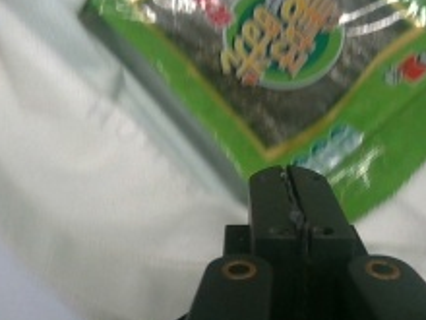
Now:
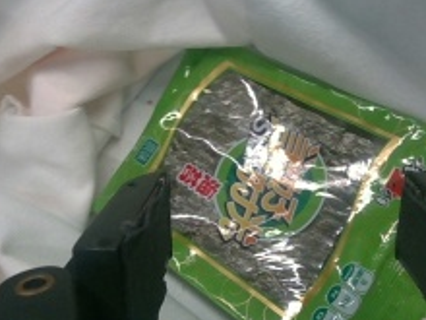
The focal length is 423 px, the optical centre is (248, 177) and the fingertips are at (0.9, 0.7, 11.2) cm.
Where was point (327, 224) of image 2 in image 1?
[331, 85]
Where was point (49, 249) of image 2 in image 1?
[40, 13]
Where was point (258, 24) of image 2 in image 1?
out of view
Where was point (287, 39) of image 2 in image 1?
out of view
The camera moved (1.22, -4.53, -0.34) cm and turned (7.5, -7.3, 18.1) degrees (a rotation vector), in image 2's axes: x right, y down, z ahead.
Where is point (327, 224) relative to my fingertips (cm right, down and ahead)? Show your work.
Match in image 1: (331, 85)
Lens distortion: small
With the camera's turn undone = (331, 85) rotated by (-7.5, 7.3, -18.1) degrees = (360, 109)
Shift in y = 109 - 224 = -115 px
Pixels from centre = 109 - 177 = -68 px
Depth = (focal length * move down - pixels from centre * move ahead) / shift = (423 * (-4.53) - (-68) * (-0.34)) / (-115) = (-1916.19 - 23.12) / (-115) = -1939.31 / (-115) = 16.9 cm
Right of the camera = (x - centre x) * depth / focal length = (327 - 248) * 16.9 / 423 = 3.2 cm
Down from the camera = (y - centre y) * depth / focal length = (224 - 177) * 16.9 / 423 = 1.9 cm
Offset = (right, down, depth) - fingertips = (3.2, 1.9, 16.9) - (0.9, 0.7, 11.2) = (2.3, 1.2, 5.7) cm
Would closing now pinch that exact spot? no
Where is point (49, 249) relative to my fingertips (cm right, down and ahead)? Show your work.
Match in image 1: (40, 13)
Lens distortion: small
With the camera's turn undone = (40, 13) rotated by (-7.5, 7.3, -18.1) degrees = (79, 138)
Shift in y = 138 - 249 = -111 px
Pixels from centre = 138 - 177 = -39 px
Depth = (focal length * move down - pixels from centre * move ahead) / shift = (423 * (-4.53) - (-39) * (-0.34)) / (-111) = (-1916.19 - 13.26) / (-111) = -1929.45 / (-111) = 17.4 cm
Right of the camera = (x - centre x) * depth / focal length = (49 - 248) * 17.4 / 423 = -8.2 cm
Down from the camera = (y - centre y) * depth / focal length = (249 - 177) * 17.4 / 423 = 3.0 cm
Offset = (right, down, depth) - fingertips = (-8.2, 3.0, 17.4) - (0.9, 0.7, 11.2) = (-9.1, 2.3, 6.2) cm
Would closing now pinch that exact spot? no
